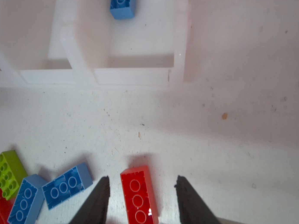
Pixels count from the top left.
For the fingers to point right at the loose red brick at <139, 199>, the wrist-cam view says move down.
Along the tool axis, the loose red brick at <139, 199> sits beyond the tool tip by 4.4 cm.
